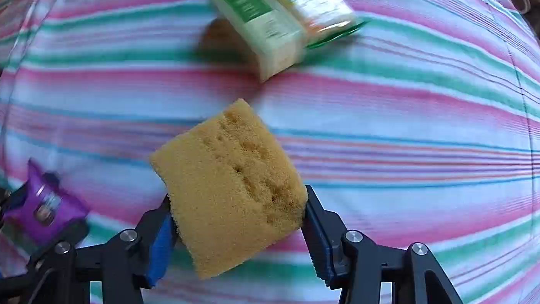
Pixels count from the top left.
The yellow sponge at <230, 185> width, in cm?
Best guess: 5.6 centimeters.

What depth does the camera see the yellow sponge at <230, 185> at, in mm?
That's 94 millimeters.

